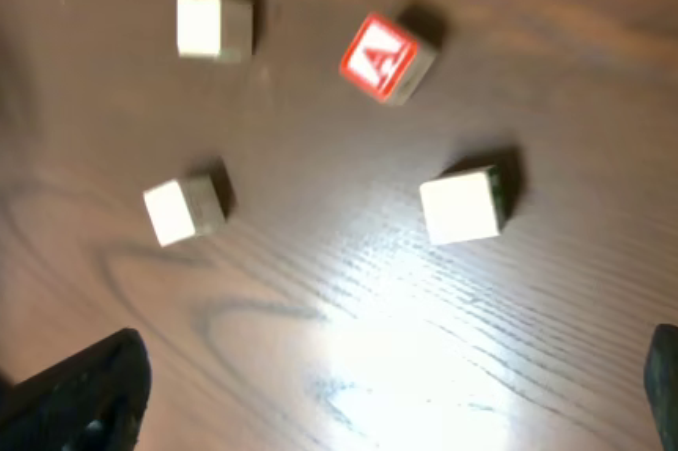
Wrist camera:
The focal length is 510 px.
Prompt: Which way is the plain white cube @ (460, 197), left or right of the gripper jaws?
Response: That's right.

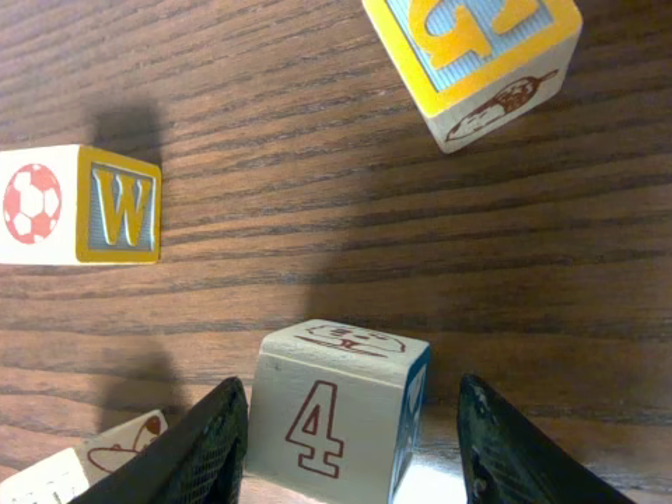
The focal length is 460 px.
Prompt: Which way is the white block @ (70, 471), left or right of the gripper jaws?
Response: That's left.

